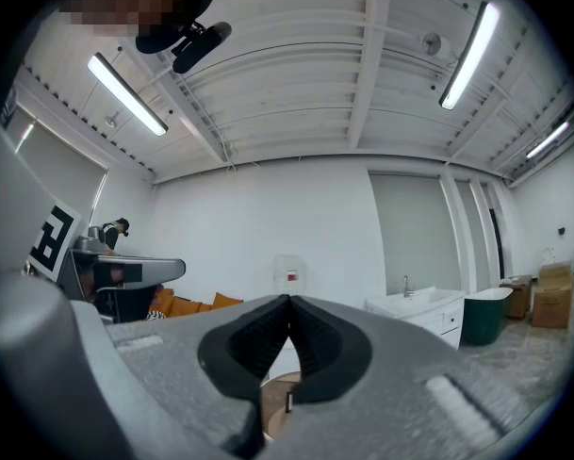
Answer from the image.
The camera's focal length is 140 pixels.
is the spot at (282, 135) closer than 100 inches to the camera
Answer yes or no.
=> Yes.
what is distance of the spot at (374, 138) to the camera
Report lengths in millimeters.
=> It's 1667 millimeters away.
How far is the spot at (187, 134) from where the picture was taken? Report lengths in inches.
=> Maybe 61.0 inches.
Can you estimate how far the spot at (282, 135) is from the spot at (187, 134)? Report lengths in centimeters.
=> Somewhere around 139.5 centimeters.
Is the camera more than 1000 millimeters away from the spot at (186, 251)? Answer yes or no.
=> Yes.
